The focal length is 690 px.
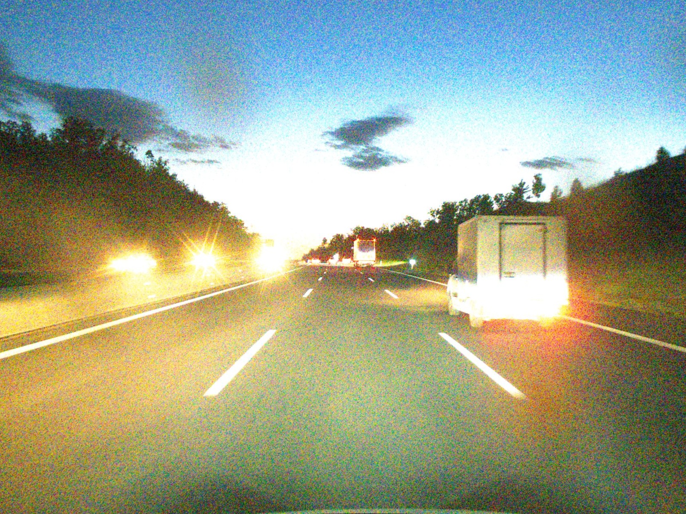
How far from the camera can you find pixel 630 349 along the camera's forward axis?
11405 millimetres

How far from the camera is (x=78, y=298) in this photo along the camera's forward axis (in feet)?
55.2

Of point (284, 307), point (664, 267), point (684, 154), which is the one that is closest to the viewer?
point (284, 307)

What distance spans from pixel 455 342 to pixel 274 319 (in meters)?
5.54

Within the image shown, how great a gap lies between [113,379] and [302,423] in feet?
10.9

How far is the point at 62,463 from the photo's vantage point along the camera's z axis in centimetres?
509

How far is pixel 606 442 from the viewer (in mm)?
5645

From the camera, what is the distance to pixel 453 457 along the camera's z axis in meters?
5.31

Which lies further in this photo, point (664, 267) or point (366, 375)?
point (664, 267)

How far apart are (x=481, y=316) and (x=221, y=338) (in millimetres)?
5408

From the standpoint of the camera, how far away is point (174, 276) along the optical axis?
86.9 ft

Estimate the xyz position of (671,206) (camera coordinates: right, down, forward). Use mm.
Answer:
(19181, -2793, 39913)

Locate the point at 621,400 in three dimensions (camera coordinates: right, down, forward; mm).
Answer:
(3008, 1474, 7393)

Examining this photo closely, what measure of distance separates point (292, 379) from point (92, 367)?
2.82 m

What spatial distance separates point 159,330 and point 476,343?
627 centimetres

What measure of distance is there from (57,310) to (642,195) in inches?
1671

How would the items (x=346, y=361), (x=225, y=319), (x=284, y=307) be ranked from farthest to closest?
1. (x=284, y=307)
2. (x=225, y=319)
3. (x=346, y=361)

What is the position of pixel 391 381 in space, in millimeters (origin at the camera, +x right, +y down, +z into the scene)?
(593, 1454, 8518)

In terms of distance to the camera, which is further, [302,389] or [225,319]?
[225,319]

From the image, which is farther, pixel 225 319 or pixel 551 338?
pixel 225 319

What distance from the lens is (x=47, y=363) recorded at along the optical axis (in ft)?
31.8

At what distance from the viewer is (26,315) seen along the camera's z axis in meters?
14.0

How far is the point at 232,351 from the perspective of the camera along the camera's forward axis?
11.0 meters
